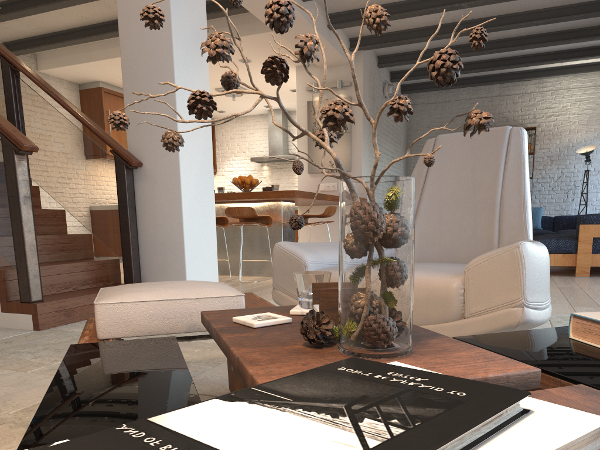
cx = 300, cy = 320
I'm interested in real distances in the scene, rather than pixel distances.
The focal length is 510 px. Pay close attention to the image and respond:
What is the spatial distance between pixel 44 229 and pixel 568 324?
12.0 ft

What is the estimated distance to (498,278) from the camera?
1.51 meters

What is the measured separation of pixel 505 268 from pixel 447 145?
1.10 m

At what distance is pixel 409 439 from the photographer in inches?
12.9

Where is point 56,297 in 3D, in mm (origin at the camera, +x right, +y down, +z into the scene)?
(-1526, -140, 3201)

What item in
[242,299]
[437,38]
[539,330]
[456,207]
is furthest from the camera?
[437,38]

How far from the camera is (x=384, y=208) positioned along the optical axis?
74cm

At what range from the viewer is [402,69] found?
837cm

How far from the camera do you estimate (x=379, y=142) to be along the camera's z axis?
8079mm

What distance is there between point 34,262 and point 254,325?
246 cm

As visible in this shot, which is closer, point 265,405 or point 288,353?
point 265,405

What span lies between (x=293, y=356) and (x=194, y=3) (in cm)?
370

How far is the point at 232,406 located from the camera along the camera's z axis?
1.28 feet

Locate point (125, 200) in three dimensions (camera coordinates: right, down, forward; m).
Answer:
(-1.26, -0.86, 3.69)

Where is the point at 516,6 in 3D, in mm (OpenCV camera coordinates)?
(2525, -3662, 5956)

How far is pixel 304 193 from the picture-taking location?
5299 millimetres

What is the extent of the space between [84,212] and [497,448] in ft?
13.4

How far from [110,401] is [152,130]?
127 inches

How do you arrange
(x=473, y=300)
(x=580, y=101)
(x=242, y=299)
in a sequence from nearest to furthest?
(x=242, y=299)
(x=473, y=300)
(x=580, y=101)

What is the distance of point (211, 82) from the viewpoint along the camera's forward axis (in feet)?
26.6

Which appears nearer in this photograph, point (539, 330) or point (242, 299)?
point (539, 330)

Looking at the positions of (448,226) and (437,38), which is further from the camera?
(437,38)

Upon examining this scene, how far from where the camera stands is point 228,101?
371 inches
